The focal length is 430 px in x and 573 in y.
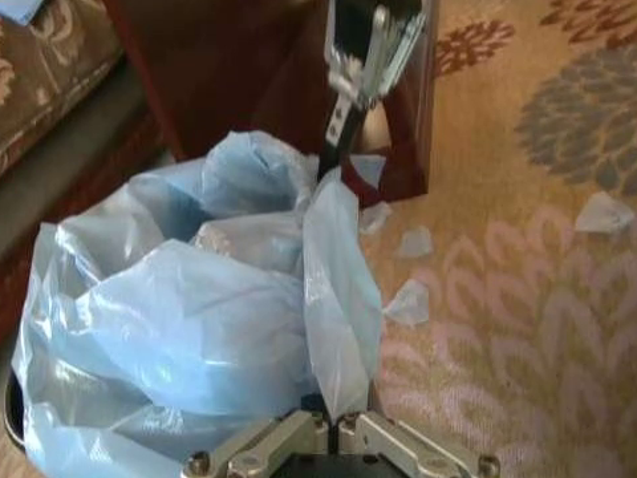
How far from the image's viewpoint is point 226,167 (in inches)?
12.82

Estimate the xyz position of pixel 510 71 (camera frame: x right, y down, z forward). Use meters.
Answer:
(0.380, -0.249, 0.876)

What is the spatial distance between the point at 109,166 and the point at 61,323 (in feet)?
3.183

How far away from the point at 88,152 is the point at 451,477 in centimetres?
112.9

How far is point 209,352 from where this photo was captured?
0.191 meters

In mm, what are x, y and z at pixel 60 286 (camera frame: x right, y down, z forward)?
(-151, 21, 247)

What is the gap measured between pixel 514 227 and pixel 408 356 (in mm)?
207

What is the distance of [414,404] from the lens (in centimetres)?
47.0

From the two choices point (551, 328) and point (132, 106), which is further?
point (132, 106)

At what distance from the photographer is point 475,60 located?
0.968m

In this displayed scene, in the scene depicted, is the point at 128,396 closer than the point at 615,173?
Yes

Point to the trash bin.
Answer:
(16,414)

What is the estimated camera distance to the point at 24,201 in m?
0.883

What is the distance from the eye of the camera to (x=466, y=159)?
736mm

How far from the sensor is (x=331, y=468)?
13.6 centimetres

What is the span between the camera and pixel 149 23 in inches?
29.17

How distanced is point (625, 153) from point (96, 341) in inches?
26.34

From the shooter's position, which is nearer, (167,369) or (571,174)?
(167,369)
